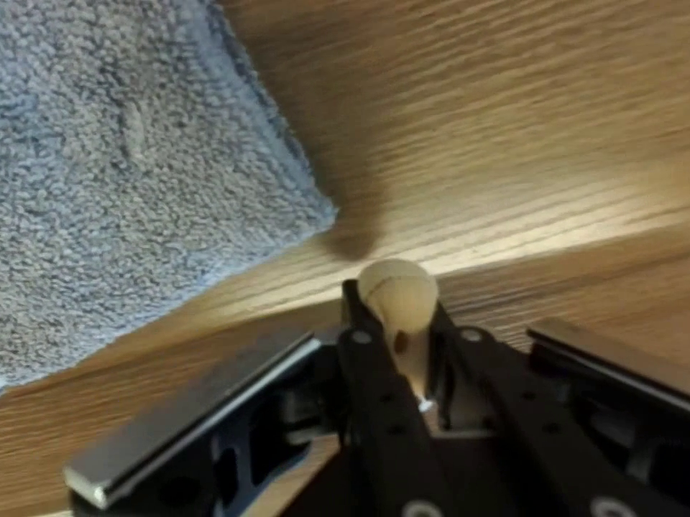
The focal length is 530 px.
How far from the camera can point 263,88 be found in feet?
0.503

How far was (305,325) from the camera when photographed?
0.689ft

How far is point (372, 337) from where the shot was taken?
5.02 inches

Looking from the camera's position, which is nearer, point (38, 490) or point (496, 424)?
point (496, 424)

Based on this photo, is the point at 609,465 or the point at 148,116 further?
the point at 148,116

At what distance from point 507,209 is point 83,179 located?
0.142 metres

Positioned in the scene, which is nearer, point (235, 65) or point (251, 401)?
point (251, 401)

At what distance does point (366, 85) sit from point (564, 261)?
103mm

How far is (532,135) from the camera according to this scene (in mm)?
176

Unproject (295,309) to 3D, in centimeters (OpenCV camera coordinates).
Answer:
(-2.0, 2.0, 20.5)

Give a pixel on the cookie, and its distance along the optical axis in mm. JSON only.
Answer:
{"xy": [401, 286], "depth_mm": 153}

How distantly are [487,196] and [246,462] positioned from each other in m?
0.126

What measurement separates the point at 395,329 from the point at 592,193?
0.097 metres

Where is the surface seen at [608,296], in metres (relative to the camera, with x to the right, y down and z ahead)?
(0.103, 0.015, 0.217)

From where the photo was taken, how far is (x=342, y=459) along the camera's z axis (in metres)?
0.092

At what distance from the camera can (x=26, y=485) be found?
0.252m

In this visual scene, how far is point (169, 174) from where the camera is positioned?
161mm

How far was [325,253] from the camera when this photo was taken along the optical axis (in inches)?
7.60
